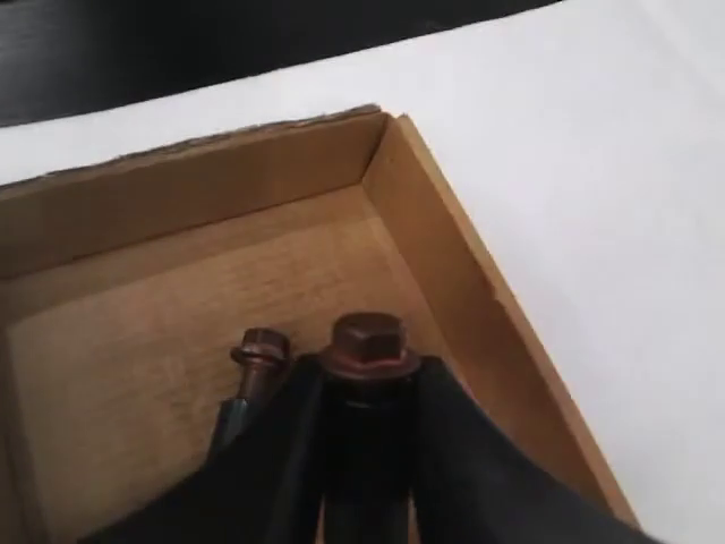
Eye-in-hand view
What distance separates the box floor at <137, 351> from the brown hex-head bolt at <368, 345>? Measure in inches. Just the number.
4.4
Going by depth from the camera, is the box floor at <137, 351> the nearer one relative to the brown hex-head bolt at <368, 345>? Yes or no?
no
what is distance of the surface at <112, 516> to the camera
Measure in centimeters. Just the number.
16.0
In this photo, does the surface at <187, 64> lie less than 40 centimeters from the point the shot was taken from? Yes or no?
yes
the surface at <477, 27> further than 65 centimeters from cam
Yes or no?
no
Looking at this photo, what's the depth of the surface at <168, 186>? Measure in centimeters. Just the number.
18.2
